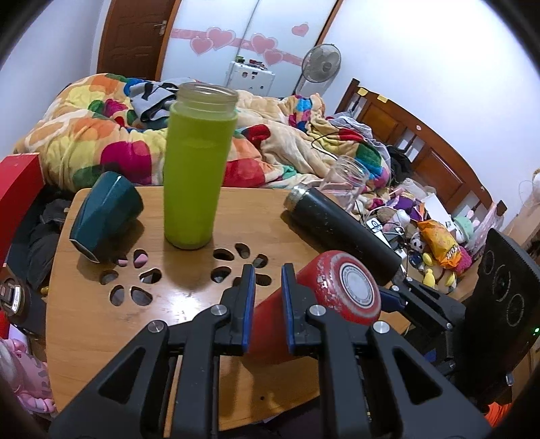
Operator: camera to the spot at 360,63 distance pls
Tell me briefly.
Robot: 130.7 cm.
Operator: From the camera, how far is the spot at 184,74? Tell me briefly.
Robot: It's 154.0 cm away.
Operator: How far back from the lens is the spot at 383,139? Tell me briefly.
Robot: Depth: 125.7 cm.
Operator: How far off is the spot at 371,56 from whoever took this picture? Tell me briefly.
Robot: It's 119.5 cm away.
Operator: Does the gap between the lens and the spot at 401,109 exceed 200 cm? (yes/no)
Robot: No
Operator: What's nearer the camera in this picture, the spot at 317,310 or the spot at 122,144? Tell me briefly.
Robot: The spot at 317,310, it seems.
